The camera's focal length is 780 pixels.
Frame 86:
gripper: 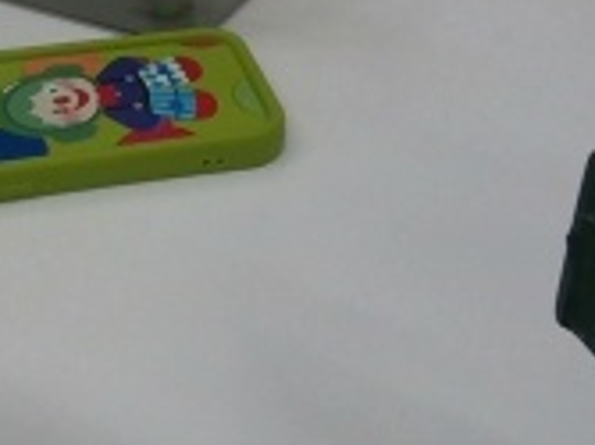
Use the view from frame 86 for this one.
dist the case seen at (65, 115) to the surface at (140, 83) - 1.2 inches.
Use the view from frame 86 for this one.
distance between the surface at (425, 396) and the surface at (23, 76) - 6.8 inches.
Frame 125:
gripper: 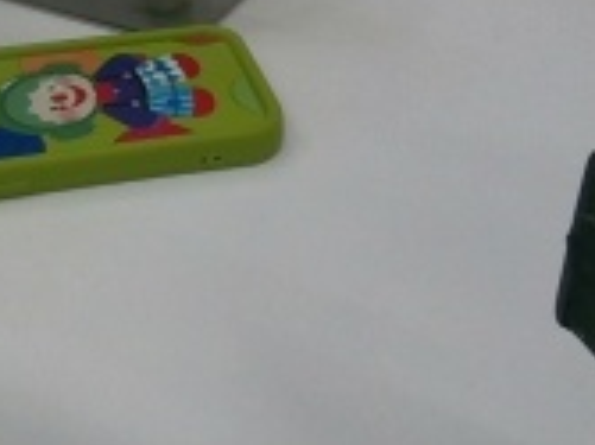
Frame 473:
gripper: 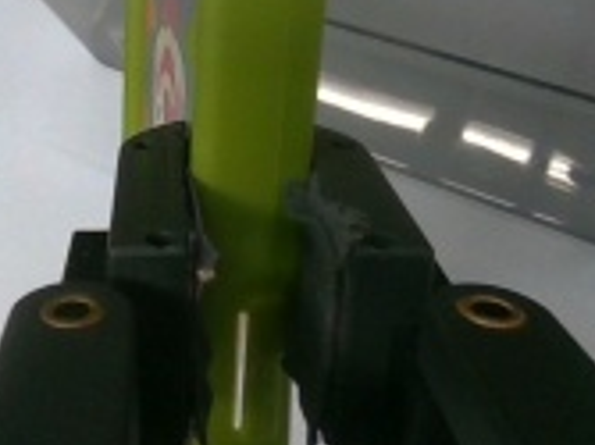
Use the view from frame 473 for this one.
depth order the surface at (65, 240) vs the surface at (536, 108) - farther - The surface at (65, 240).
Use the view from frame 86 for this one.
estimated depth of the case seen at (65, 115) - 9.8 inches.
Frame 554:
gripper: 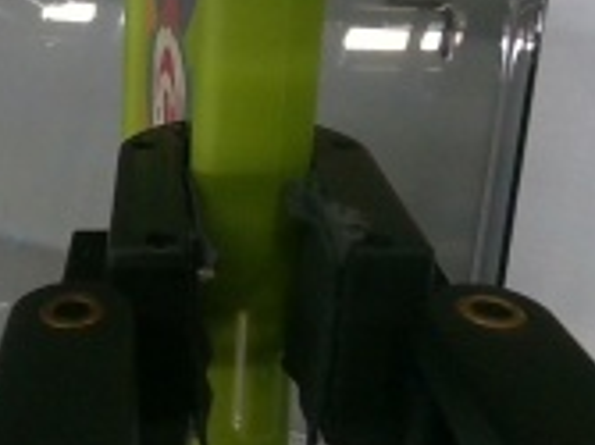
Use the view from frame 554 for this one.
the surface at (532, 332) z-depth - 2.9 inches.
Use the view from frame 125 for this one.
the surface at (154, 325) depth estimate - 8.0 inches.
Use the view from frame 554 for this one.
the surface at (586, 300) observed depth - 9.7 inches.
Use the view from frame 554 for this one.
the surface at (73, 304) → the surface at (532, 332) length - 1.6 inches.
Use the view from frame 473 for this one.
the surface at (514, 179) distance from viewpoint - 9.2 inches.
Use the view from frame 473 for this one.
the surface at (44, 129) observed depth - 12.1 inches.
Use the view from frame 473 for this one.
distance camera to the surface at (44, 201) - 11.7 inches.
